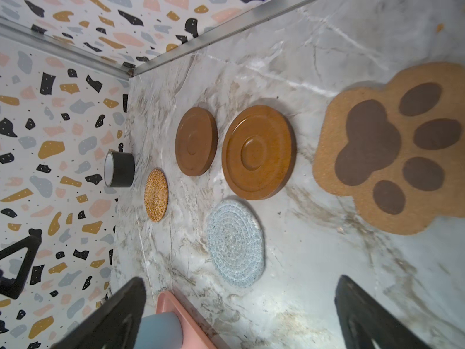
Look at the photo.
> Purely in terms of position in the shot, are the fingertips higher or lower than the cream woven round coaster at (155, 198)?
The fingertips are lower in the shot.
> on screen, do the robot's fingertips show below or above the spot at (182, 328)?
In the camera image, the robot's fingertips are above the spot at (182, 328).
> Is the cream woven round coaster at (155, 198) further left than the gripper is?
Yep
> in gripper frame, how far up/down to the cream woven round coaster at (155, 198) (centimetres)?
It's 15 centimetres down in the gripper's frame.
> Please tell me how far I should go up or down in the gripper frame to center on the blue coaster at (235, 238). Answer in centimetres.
The gripper should go 10 centimetres down.
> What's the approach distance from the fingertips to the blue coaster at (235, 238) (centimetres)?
14 centimetres in the pointing direction.
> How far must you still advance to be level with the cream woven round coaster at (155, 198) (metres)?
0.30 metres forward.
